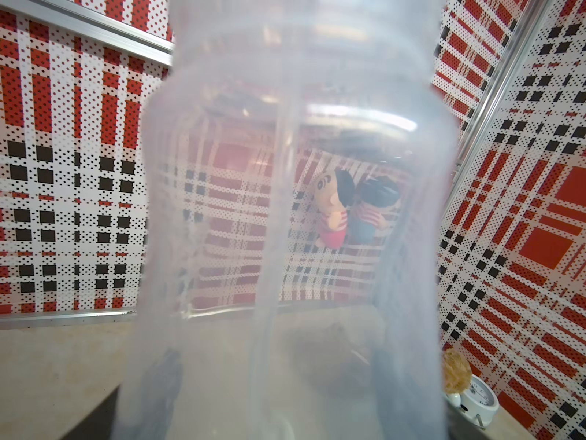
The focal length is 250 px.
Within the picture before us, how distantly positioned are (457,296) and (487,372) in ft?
0.609

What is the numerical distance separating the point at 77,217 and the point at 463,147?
972mm

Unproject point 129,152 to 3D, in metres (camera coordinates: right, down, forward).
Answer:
(-0.276, -0.107, 0.394)

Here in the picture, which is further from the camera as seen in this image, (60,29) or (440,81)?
(440,81)

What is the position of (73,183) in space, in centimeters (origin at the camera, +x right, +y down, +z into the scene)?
(-36.1, -5.6, 37.6)

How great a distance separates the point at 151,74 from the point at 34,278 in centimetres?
39.5

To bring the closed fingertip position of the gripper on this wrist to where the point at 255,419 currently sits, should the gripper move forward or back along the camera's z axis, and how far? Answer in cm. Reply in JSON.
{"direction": "back", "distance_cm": 3.5}

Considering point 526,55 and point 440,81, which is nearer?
point 440,81

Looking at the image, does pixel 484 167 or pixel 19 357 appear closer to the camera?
pixel 19 357

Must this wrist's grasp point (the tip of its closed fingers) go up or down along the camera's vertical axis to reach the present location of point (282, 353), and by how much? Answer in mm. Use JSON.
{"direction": "down", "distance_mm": 44}

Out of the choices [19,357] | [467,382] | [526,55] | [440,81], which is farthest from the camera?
[526,55]

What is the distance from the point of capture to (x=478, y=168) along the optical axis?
29.82 inches

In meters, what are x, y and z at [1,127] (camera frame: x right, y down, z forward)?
(-0.405, -0.120, 0.309)

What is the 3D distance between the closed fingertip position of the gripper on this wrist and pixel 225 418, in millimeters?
132

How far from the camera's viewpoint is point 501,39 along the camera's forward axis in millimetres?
668

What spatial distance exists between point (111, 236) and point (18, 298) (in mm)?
186

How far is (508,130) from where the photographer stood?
0.708 meters

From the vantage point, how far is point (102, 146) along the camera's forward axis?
37.3cm

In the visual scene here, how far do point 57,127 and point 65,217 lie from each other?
14.2cm

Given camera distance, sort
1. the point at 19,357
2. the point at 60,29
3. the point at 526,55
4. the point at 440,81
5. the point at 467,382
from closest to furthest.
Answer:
the point at 60,29 < the point at 19,357 < the point at 467,382 < the point at 440,81 < the point at 526,55

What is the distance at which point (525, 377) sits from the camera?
641 millimetres

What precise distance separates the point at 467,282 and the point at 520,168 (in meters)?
0.312

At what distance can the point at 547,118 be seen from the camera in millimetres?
648

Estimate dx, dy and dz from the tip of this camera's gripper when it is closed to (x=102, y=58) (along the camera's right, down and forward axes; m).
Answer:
(-0.263, -0.265, 0.231)

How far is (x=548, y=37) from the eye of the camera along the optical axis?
2.156ft

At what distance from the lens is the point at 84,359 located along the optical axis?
0.368 m

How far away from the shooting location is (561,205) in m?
0.620
